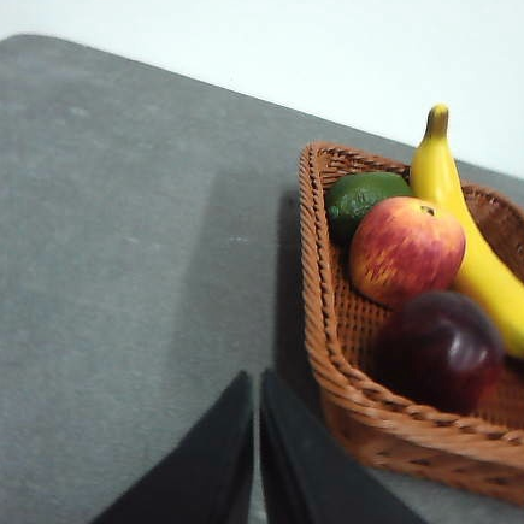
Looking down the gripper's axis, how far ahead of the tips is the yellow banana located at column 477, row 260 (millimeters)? 246 mm
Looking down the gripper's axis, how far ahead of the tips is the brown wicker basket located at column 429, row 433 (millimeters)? 72 mm
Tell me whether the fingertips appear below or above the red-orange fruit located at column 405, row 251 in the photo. below
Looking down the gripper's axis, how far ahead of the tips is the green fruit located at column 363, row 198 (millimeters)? 274 mm
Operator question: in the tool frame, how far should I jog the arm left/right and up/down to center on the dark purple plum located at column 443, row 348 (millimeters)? 89 mm right, 64 mm down
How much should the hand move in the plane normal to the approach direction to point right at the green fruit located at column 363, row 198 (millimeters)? 74 mm right, 27 mm down
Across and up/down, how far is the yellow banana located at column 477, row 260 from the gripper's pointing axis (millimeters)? 150 mm right, 64 mm down
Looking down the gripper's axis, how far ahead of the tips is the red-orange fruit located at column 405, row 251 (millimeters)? 205 mm
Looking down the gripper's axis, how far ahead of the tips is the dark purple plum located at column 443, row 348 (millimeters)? 127 mm
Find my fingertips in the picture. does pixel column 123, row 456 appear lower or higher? lower
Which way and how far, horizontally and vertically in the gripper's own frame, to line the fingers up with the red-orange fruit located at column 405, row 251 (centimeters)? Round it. 9 cm right, 4 cm down
